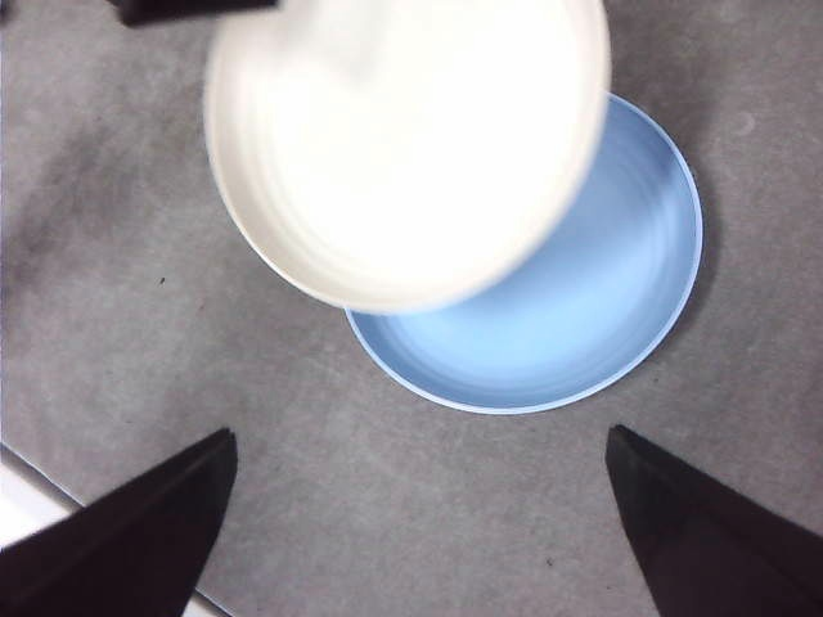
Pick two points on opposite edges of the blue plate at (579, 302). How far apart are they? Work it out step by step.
Physical size: about 18.0 cm
Edge pixels: (422, 395), (692, 175)
Size in pixels = sqrt((692 - 422)^2 + (395 - 175)^2) = 348 px
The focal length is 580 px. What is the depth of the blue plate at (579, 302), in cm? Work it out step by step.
Distance = focal length * physical size / size in pixels = 580 * 18.0 / 348 = 30.0 cm
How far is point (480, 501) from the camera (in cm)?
30.4
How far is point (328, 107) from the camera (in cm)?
28.4
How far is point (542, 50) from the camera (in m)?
0.251
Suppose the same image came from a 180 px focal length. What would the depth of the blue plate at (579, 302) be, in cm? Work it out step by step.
Distance = focal length * physical size / size in pixels = 180 * 18.0 / 348 = 9.3 cm
